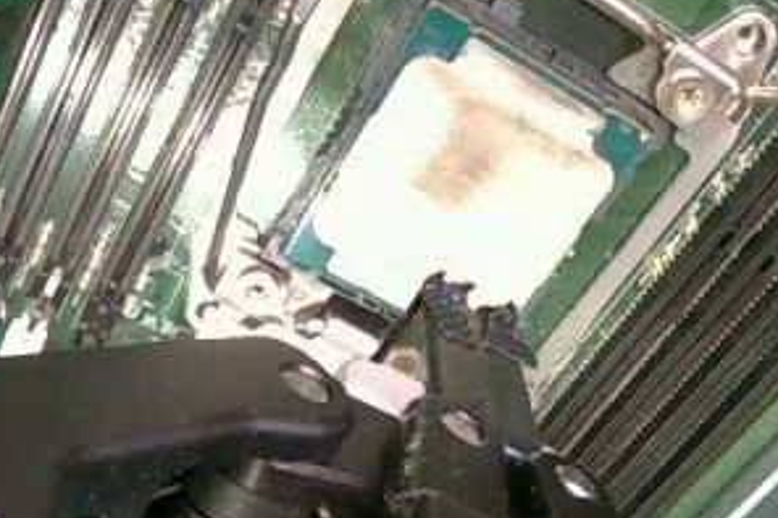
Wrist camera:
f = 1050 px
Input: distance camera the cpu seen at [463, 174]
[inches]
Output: 7.1 in or so.
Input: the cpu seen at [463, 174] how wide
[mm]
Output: My estimate is 44 mm.
